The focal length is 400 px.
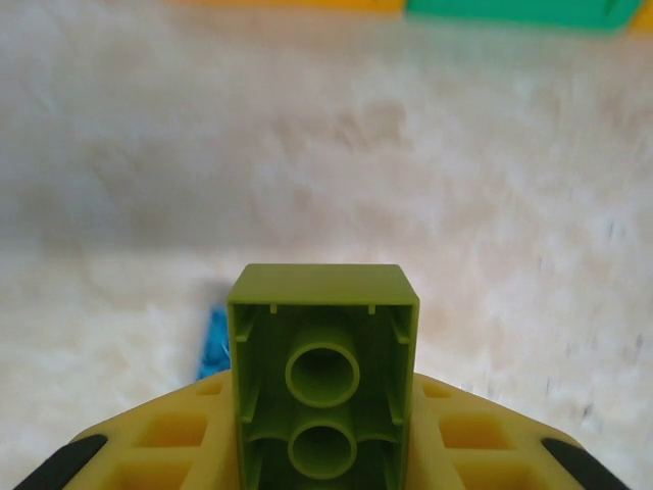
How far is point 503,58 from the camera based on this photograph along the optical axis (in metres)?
0.24

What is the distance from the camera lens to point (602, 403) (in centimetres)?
23.9

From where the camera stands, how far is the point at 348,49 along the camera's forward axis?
0.22 metres

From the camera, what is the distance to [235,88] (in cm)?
21.6

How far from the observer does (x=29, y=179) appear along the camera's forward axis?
20.3 cm

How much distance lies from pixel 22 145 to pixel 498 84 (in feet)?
0.86

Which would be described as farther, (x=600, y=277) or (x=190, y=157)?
(x=600, y=277)

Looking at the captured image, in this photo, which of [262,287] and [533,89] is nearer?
[262,287]

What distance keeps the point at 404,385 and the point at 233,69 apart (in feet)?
0.65

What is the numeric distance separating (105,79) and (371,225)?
0.16 m

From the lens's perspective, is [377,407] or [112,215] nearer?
[377,407]

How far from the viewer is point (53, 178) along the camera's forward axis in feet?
0.67

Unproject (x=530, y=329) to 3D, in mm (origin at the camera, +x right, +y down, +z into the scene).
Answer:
(124, 48, 235)

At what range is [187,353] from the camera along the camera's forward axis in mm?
211

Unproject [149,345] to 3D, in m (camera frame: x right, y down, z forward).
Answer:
(-0.089, 0.051, 0.208)

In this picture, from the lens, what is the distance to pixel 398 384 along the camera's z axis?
0.242ft

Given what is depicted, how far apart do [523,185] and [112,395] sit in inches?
10.10

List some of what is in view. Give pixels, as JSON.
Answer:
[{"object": "lime green brick", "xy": [321, 352]}]
